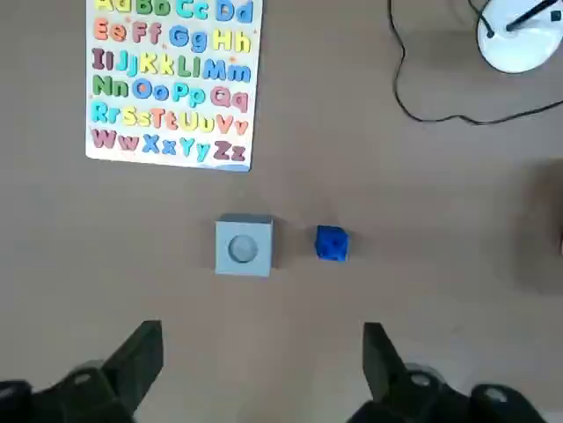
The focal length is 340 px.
To make the block at (244, 250)'s bounding box enclose the toy as well, do you extend it on the left or right side?
right
Asked to hand over the left-hand one of the two as seen in the picture, which would you give, the block at (244, 250) or the toy?
the block
